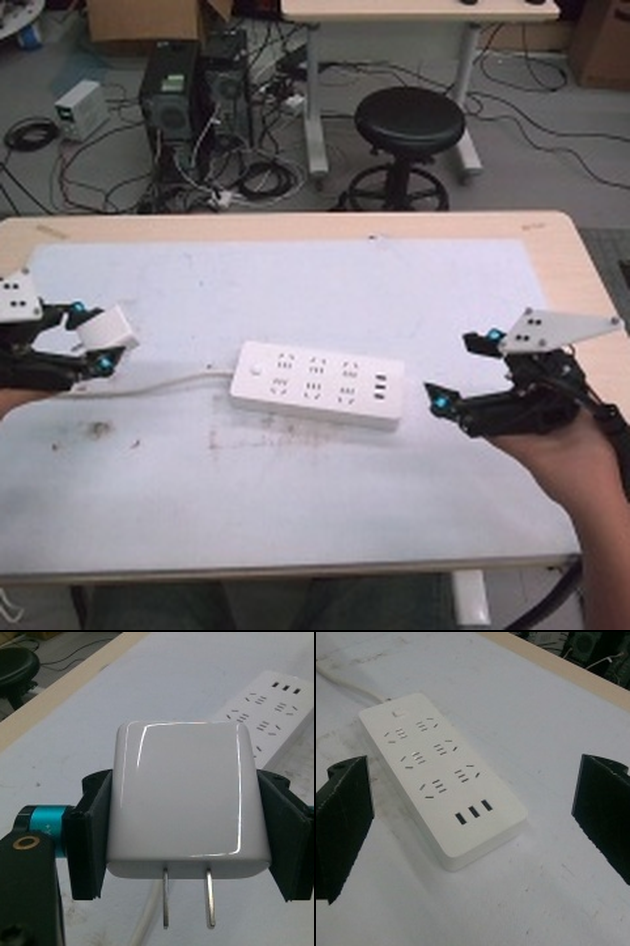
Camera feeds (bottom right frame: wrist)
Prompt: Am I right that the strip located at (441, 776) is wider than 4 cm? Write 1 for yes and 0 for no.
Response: 1

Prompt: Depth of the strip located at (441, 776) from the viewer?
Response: 26.9 cm.

